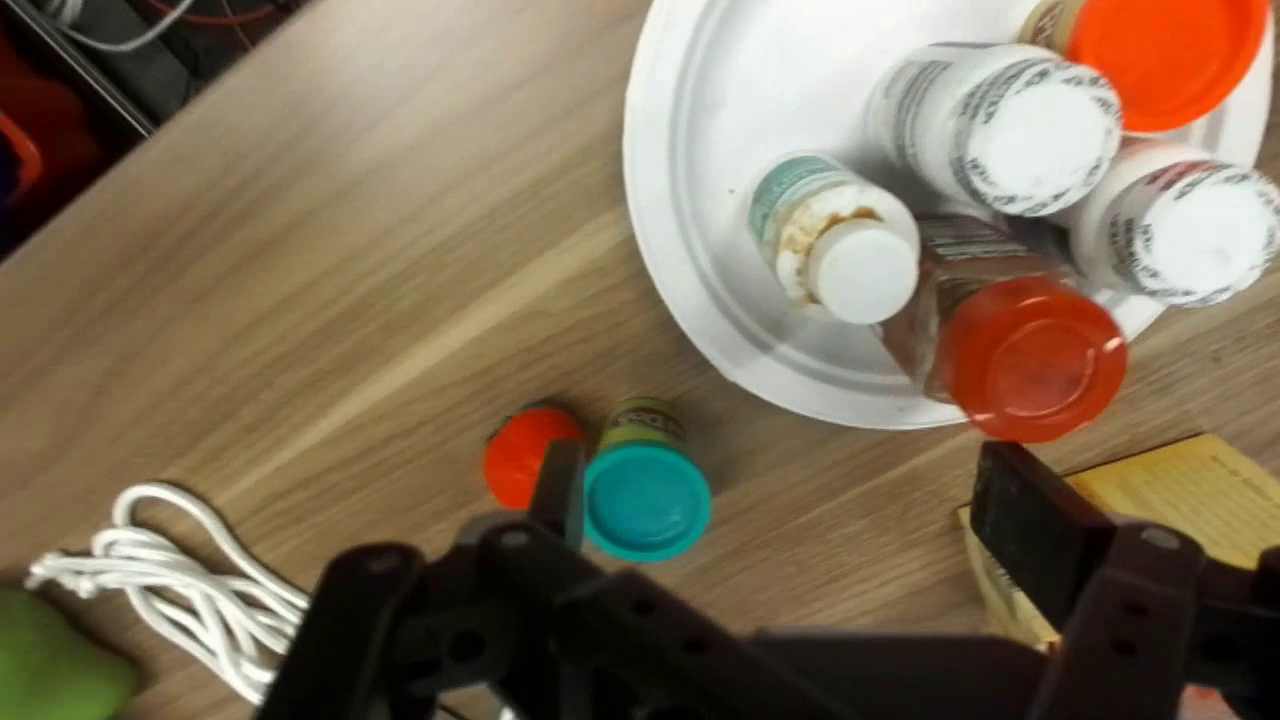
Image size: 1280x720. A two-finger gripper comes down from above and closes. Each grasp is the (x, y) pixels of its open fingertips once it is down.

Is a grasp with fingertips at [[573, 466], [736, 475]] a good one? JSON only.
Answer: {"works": true}

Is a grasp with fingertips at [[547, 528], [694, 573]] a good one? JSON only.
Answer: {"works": false, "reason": "misses"}

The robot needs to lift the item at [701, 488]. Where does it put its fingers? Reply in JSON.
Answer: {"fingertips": [[578, 463], [731, 461]]}

